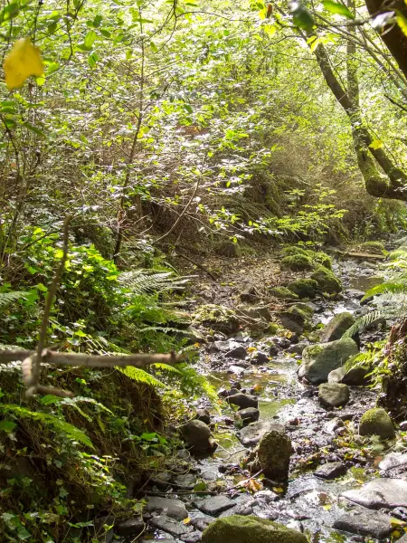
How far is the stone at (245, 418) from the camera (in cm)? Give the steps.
Endpoints: (234, 419), (259, 413)
True size: about 28.1 cm
Size in pixels = sqrt((259 - 234)^2 + (419 - 413)^2) = 26 px
Focal length: about 540 px
Distance from the camera = focal length * true size / size in pixels = 540 * 28.1 / 26 = 583.6 cm
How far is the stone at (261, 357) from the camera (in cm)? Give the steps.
Endpoints: (250, 359), (271, 359)
True size: about 30.3 cm
Size in pixels = 271 - 250 = 21 px
Distance from the camera = focal length * true size / size in pixels = 540 * 30.3 / 21 = 779.1 cm
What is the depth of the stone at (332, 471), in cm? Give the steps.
Endpoints: (313, 473), (347, 468)
True size: about 30.6 cm
Size in pixels = sqrt((347 - 313)^2 + (473 - 468)^2) = 34 px
Distance from the camera = focal length * true size / size in pixels = 540 * 30.6 / 34 = 486.0 cm
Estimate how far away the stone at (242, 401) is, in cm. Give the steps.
Endpoints: (227, 401), (258, 401)
True size: about 35.3 cm
Size in pixels = 258 - 227 = 31 px
Distance from the camera = focal length * true size / size in pixels = 540 * 35.3 / 31 = 614.9 cm
